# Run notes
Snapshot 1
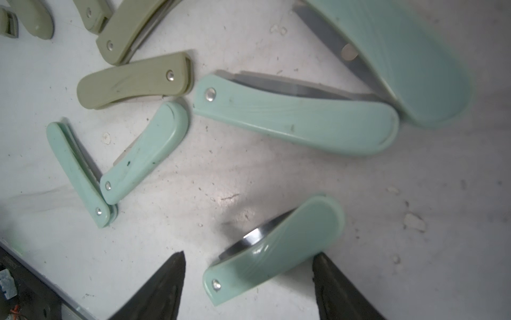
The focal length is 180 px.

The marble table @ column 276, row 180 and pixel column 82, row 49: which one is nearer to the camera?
The marble table @ column 276, row 180.
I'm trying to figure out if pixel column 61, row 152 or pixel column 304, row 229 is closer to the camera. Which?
Pixel column 304, row 229.
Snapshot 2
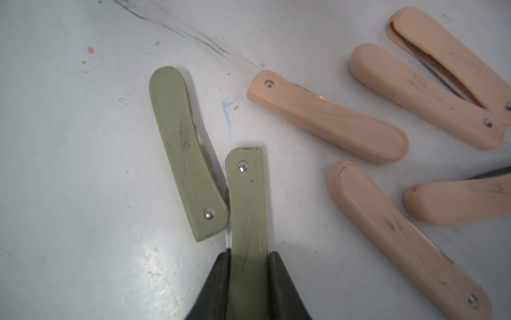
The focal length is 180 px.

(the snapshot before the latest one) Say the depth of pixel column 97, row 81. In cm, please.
Around 12.5 cm.
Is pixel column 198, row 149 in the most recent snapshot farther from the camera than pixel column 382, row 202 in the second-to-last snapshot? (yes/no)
Yes.
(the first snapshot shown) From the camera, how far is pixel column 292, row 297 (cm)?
Around 10.2 cm.
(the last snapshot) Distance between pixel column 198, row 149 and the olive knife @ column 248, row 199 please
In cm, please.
Around 3.8 cm.
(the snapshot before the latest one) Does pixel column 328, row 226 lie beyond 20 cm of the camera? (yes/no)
No.
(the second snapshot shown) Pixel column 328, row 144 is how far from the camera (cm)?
Around 11.3 cm.
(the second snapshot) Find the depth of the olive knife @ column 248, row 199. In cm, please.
Around 9.7 cm.
